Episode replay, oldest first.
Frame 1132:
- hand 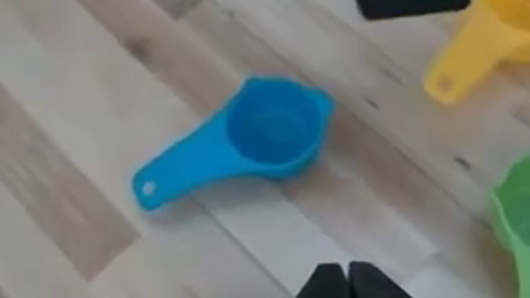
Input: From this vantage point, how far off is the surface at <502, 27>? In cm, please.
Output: 42.6 centimetres
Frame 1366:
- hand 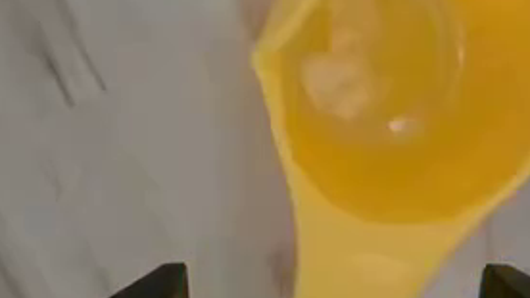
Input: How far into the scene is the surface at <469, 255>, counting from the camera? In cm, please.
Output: 21.4 centimetres
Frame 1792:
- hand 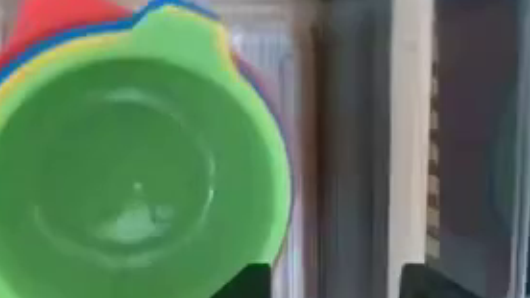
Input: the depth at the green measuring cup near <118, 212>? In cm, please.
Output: 15.2 centimetres
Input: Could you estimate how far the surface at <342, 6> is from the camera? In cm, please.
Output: 21.5 centimetres
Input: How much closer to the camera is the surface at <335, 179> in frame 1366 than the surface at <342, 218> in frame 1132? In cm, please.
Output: 25.6 centimetres
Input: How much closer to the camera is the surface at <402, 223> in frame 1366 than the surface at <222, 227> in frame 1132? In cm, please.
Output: 26.6 centimetres
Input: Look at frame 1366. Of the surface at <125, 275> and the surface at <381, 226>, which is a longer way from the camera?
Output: the surface at <125, 275>
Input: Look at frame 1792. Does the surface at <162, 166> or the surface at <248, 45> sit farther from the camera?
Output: the surface at <248, 45>
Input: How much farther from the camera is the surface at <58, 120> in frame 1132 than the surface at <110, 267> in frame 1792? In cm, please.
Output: 31.4 centimetres
